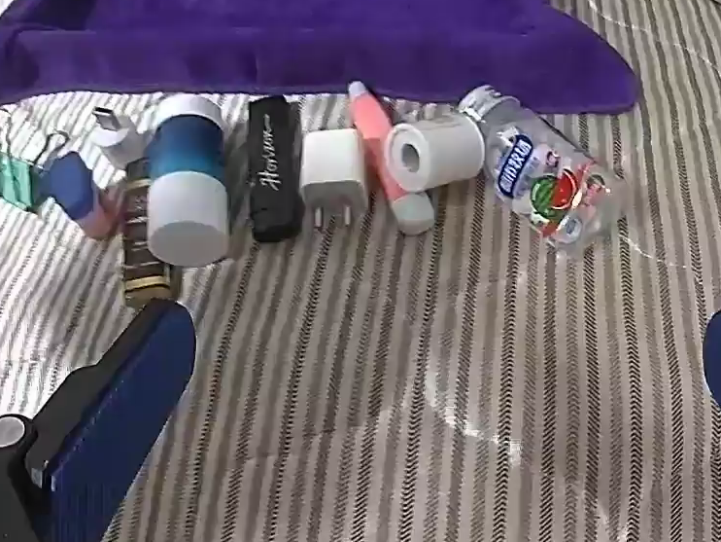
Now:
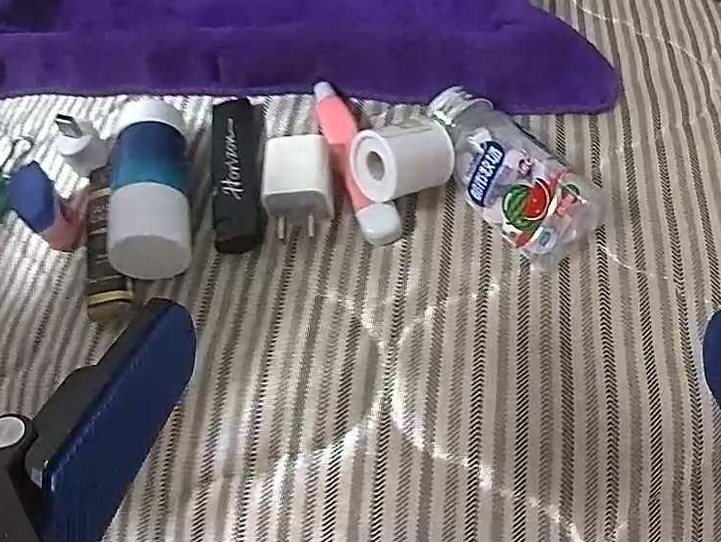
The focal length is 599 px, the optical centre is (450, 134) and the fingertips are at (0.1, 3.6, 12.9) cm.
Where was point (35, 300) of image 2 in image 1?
[70, 286]
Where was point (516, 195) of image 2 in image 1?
[544, 185]
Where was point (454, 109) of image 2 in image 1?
[484, 106]
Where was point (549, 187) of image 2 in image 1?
[575, 178]
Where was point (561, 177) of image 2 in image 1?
[586, 168]
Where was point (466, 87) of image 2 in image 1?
[495, 86]
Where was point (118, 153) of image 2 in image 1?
[155, 146]
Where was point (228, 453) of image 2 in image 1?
[263, 433]
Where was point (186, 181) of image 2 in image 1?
[224, 172]
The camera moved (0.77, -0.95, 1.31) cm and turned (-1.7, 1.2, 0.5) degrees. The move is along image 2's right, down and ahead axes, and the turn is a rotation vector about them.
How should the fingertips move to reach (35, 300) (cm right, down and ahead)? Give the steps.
In image 1: (70, 286)
Lens distortion: too large to triangulate
Depth ≈ 22.0 cm
Right of the camera ≈ -19.2 cm
Down from the camera ≈ 7.7 cm
From the fingertips = (right, down, depth) − fingertips = (-19.2, 7.7, 22.0) − (0.1, 3.6, 12.9) = (-19.3, 4.1, 9.1) cm
Between the fingers? no
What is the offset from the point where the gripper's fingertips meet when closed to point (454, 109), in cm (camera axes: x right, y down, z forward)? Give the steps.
In image 1: (484, 106)
Lens distortion: small
With the camera's turn undone = (484, 106) rotated by (1.7, -1.2, -0.5) degrees = (471, 88)
Disparity in y = 88 − 109 = -21 px
Pixels from centre = 88 − 134 = -46 px
Depth = (focal length × move down − pixels from centre × move ahead) ÷ disparity = (599 × (-0.95) − (-46) × 1.31) ÷ (-21) = (-569.05 − (-60.26)) ÷ (-21) = -508.79 ÷ (-21) = 24.2 cm
Right of the camera = (x − centre x) × depth ÷ focal length = (454 − 450) × 24.2 ÷ 599 = 0.2 cm
Down from the camera = (y − centre y) × depth ÷ focal length = (109 − 134) × 24.2 ÷ 599 = -1.0 cm
From the fingertips = (right, down, depth) − fingertips = (0.2, -1.0, 24.2) − (0.1, 3.6, 12.9) = (0.1, -4.6, 11.3) cm
Between the fingers? no
